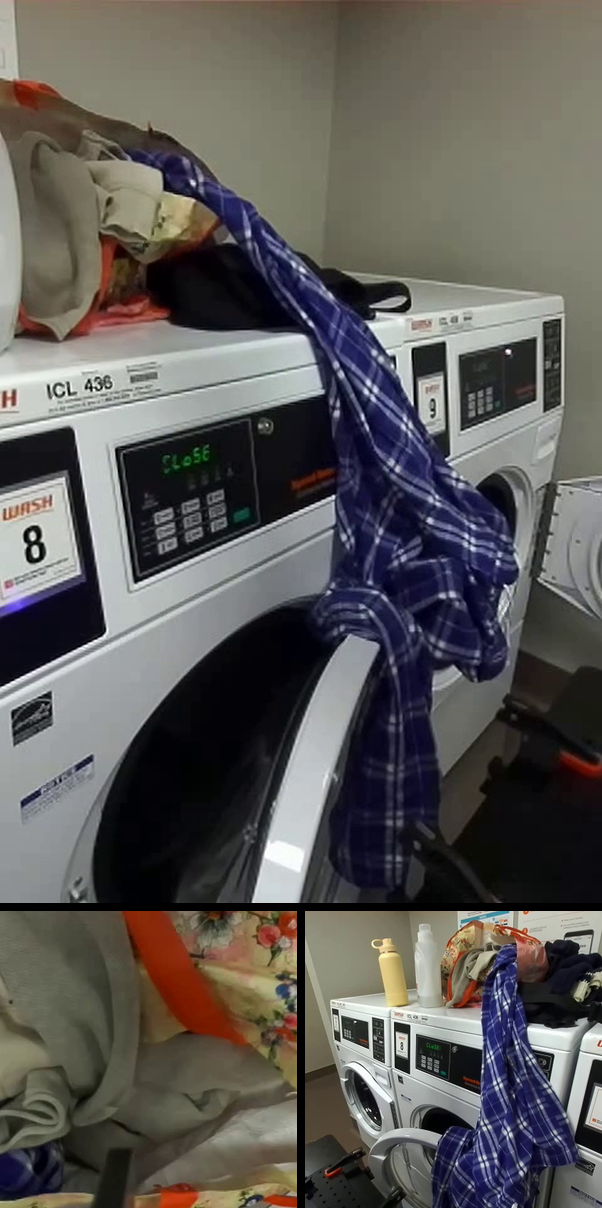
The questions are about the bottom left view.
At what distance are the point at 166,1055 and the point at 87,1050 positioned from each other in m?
0.149

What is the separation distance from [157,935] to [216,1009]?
6.7cm

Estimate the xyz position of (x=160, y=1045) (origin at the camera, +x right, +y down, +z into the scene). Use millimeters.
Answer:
(11, -12, 526)

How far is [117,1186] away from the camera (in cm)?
13.2

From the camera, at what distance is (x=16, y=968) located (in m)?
0.379

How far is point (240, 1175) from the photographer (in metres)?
0.499

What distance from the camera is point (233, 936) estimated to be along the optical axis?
453mm

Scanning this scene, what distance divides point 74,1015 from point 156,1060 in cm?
16.4

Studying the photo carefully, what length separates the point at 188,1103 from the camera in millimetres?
562

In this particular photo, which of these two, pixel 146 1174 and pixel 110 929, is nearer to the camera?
pixel 110 929

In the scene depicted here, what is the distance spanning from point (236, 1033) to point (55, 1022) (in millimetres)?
140

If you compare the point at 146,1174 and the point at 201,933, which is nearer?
the point at 201,933

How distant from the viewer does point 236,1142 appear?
556mm

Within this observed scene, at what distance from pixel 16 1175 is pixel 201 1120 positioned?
21.6 cm

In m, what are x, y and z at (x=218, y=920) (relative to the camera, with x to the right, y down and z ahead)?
(0.055, -0.108, 0.452)

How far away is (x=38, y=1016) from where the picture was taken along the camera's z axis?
378mm

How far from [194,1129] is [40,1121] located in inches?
8.77

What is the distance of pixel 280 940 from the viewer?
0.443 metres

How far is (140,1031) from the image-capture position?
42.5 cm

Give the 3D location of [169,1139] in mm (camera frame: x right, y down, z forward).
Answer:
(22, 84, 593)
